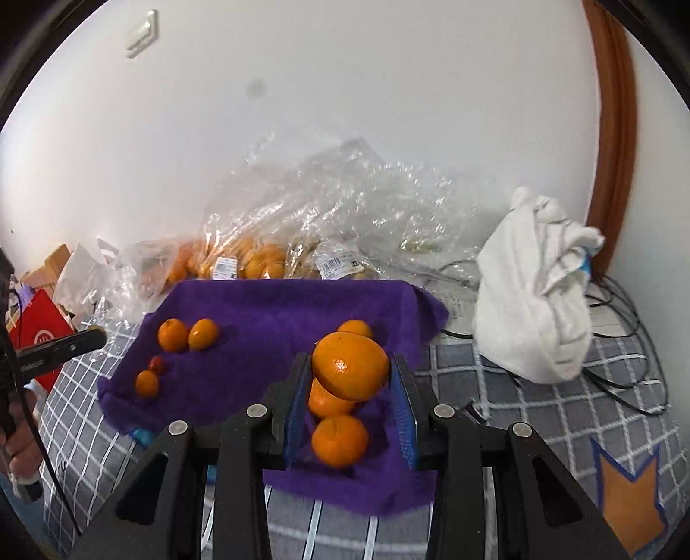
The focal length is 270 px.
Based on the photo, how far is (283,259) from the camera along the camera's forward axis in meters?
0.376

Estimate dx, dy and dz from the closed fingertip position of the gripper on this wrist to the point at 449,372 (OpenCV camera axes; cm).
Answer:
(9.0, 3.7, 9.4)

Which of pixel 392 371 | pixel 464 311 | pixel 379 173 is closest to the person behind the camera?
pixel 392 371

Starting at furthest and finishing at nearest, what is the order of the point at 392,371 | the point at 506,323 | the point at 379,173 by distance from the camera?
1. the point at 379,173
2. the point at 506,323
3. the point at 392,371

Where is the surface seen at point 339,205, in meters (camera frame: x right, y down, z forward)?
(-0.015, -0.119, 0.346)

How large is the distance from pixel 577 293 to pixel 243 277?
42.4cm

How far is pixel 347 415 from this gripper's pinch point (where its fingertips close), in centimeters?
7.8

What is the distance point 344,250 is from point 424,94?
25.2cm

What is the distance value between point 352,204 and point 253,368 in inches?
9.36

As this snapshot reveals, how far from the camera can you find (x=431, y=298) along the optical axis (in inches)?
10.38

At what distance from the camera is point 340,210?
1.135 ft

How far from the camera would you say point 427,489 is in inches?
5.38

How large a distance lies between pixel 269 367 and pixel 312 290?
98 mm

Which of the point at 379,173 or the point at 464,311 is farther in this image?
the point at 379,173

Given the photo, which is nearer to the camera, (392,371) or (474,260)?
(392,371)

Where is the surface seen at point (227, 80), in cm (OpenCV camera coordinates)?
(-18.8, -32.7, 27.8)

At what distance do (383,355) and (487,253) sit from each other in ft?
0.731

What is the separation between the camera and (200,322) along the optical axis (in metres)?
0.271

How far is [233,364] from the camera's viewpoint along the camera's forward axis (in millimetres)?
259

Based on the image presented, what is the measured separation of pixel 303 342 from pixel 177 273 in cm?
28.5

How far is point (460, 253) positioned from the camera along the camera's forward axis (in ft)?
1.081

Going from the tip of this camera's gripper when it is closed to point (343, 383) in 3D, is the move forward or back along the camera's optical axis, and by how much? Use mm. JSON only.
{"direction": "back", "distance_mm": 25}

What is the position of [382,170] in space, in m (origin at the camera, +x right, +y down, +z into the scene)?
(0.041, -0.156, 0.312)

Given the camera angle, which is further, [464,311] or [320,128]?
[320,128]

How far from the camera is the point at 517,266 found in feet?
0.680

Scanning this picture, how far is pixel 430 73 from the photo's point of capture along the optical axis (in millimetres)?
258

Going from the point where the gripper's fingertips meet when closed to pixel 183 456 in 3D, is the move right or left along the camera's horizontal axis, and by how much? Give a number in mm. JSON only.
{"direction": "left", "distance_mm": 46}
